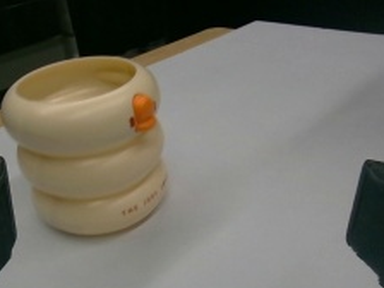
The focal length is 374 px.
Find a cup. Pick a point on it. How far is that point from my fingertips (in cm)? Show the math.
Where the fingertips would meet: pixel (187, 196), depth ≈ 11.2 cm
Cup: pixel (86, 146), depth ≈ 21.6 cm
Ahead = object depth - fingertip depth = 21.6 - 11.2 = 10.4 cm
Right of the fingertips ≈ -4.9 cm
Down from the fingertips ≈ -2.7 cm
Straight-line distance = sqrt(ahead^2 + right^2 + down^2) = sqrt(10.4^2 + (-4.9)^2 + (-2.7)^2) = 11.8 cm
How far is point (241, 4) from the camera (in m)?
1.181
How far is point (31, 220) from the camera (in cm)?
28.6
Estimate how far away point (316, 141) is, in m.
0.336
